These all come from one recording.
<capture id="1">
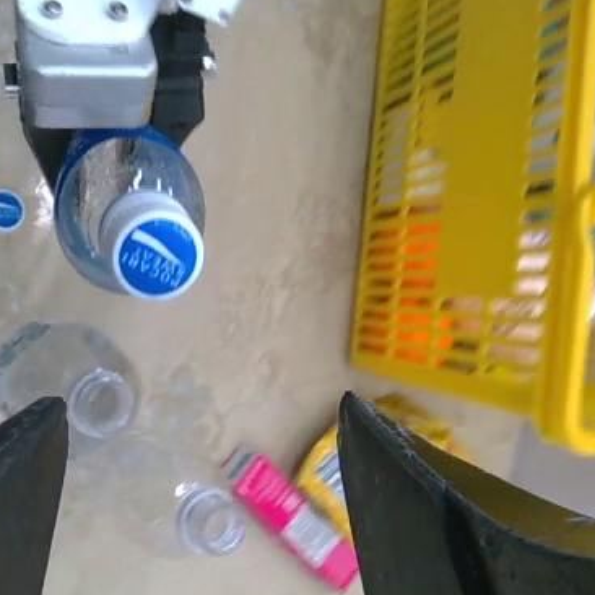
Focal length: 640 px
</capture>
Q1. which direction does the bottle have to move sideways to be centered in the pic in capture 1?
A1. right

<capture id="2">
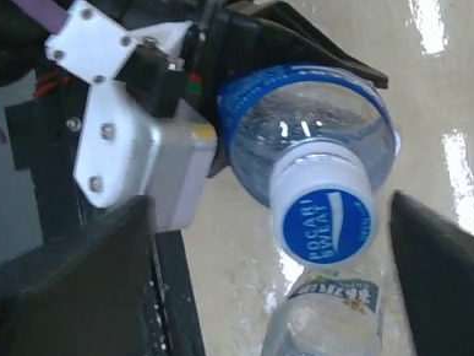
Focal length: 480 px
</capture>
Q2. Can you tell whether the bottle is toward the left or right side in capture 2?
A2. right

